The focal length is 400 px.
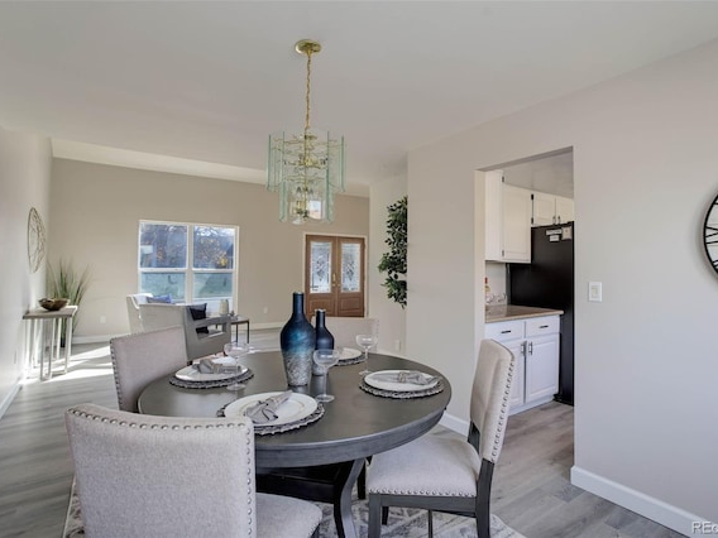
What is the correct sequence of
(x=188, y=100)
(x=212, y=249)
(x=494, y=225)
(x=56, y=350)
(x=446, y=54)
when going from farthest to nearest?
(x=212, y=249), (x=56, y=350), (x=494, y=225), (x=188, y=100), (x=446, y=54)

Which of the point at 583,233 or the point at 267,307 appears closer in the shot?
the point at 583,233

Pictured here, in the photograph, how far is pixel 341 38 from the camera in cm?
188

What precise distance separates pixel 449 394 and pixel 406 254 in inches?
95.1

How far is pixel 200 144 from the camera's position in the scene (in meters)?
3.61

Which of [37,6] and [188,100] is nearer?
[37,6]

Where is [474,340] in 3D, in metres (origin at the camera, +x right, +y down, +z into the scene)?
(0.88, 0.54, 3.01)

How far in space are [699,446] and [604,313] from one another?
0.73m

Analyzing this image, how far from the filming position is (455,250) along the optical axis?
3172mm

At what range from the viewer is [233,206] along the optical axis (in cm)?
771

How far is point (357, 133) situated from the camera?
3243mm

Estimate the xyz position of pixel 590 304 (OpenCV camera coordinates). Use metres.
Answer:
(1.34, 0.21, 2.29)

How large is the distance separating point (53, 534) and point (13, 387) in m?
2.71

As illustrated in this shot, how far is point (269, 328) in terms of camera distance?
7.88 m

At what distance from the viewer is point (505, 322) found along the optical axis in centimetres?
323

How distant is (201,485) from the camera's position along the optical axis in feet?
3.01

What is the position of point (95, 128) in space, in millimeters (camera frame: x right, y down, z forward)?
(-2074, -1112, 3221)

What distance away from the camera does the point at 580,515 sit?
2016 millimetres

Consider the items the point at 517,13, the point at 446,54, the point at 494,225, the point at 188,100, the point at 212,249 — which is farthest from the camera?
the point at 212,249

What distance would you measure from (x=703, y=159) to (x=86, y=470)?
2620mm

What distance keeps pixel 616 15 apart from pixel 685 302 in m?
1.35

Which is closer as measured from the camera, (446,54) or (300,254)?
(446,54)

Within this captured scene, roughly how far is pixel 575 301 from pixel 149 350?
93.4 inches
